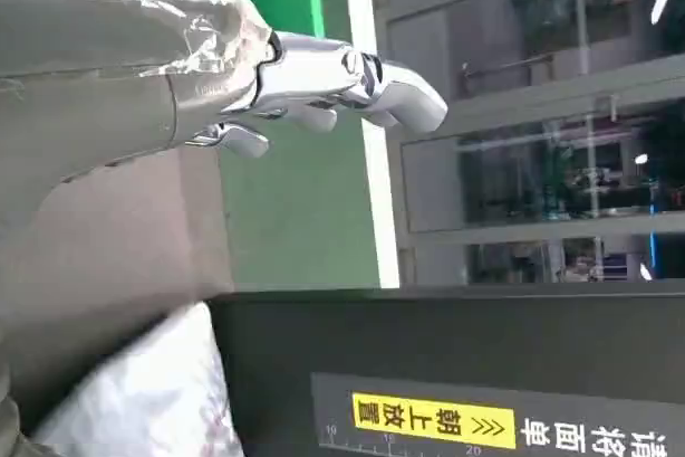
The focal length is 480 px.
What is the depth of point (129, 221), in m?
0.29
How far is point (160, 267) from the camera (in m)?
0.31
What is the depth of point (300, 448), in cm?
30.8
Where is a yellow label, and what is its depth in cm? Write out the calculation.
Position in the image: (471, 425)
Opposite edges: (354, 412), (515, 429)
Size in the image = √((515 − 354)² + (429 − 412)²) = 162 px
Physical size ≈ 9.0 cm
Depth = focal length × physical size ÷ size in the image = 480 × 9.0 ÷ 162 = 26.7 cm
